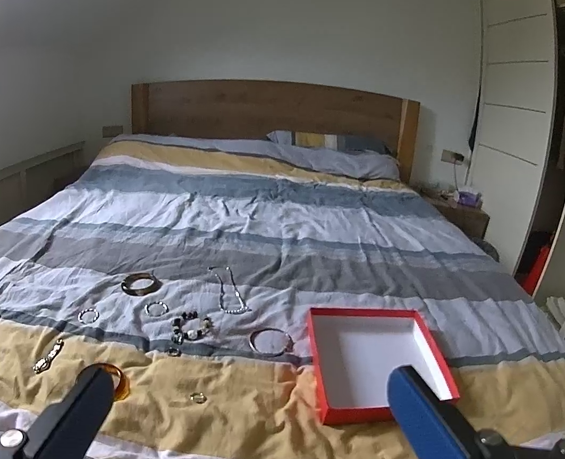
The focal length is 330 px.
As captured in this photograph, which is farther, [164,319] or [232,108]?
[232,108]

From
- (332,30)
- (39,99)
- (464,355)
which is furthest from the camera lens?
(332,30)

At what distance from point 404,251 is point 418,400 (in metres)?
0.85

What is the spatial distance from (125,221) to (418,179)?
1913 mm

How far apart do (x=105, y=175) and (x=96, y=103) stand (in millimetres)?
1019

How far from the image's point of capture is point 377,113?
6.342 feet

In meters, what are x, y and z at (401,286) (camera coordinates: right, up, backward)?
(0.270, -0.121, -0.698)

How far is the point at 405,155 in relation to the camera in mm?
1997

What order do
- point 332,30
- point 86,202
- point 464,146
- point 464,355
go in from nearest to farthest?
point 464,355 → point 86,202 → point 332,30 → point 464,146

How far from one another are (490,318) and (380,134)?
1.61 meters

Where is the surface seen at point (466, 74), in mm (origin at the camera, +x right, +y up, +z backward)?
(1297, 1123, -1837)

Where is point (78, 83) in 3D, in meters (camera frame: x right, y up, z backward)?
(-1.429, 1.133, -1.872)

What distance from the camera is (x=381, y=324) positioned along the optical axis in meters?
0.55

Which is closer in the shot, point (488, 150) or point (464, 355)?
point (464, 355)

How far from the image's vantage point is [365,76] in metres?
1.90

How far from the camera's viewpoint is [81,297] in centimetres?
53.5

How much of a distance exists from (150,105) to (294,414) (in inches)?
82.44

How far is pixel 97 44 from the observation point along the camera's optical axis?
1777 mm

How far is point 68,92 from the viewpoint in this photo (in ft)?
5.96

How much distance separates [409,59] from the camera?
184.1 centimetres

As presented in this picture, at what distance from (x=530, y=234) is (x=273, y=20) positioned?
6.423 ft

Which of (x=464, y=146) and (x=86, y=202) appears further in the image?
(x=464, y=146)

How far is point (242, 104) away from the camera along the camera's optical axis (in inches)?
76.21
